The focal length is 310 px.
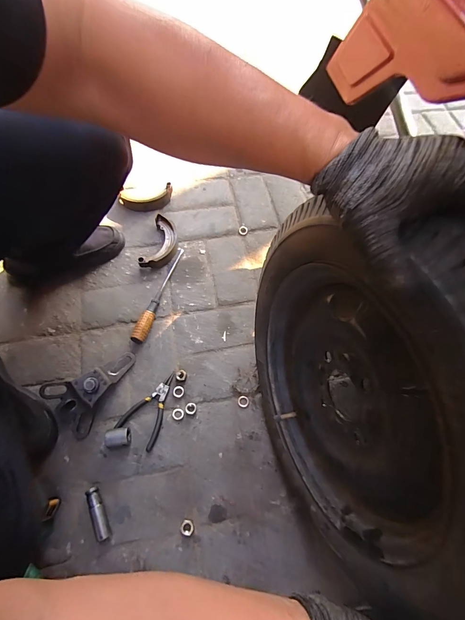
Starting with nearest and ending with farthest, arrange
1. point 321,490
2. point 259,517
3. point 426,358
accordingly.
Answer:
1. point 426,358
2. point 321,490
3. point 259,517

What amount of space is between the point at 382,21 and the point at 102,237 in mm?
611

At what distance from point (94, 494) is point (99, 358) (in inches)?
9.60

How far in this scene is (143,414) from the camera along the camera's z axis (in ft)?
1.926

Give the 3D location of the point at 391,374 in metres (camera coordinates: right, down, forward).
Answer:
(0.155, 0.064, 0.304)

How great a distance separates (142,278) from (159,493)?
1.434 feet

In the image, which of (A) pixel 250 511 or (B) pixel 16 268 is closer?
(A) pixel 250 511

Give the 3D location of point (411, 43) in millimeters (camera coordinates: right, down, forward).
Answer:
(134, -200, 238)

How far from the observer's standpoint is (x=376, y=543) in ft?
1.071

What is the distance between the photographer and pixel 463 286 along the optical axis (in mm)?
198

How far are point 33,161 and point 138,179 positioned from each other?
477mm

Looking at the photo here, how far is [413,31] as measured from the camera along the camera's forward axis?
234 millimetres

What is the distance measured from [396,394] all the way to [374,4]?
0.344 metres

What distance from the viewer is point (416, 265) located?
220mm

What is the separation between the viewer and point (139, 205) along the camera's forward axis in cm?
77.4

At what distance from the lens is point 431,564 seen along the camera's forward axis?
9.91 inches

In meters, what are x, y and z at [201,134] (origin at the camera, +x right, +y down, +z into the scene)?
(-0.025, -0.138, 0.246)

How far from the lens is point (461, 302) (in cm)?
19.8

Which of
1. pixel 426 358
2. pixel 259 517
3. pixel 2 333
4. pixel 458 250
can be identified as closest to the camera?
pixel 458 250

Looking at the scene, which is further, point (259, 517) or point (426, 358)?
point (259, 517)

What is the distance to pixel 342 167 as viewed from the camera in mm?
227

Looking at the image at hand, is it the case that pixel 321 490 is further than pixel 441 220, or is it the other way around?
pixel 321 490

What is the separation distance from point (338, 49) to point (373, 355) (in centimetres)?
32.6
